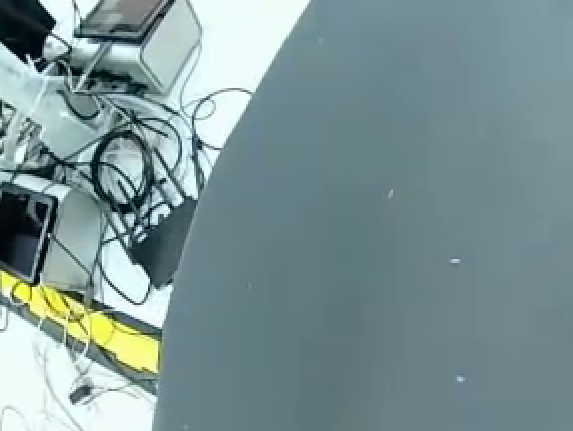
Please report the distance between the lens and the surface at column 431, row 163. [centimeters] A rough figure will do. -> 33cm.
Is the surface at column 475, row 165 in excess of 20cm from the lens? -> Yes.
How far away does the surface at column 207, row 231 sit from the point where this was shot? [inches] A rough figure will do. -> 14in.
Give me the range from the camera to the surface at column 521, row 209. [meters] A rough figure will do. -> 0.31m.
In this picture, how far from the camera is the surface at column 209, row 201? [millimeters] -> 359mm.
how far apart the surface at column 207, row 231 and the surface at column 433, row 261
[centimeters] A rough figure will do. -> 19cm.
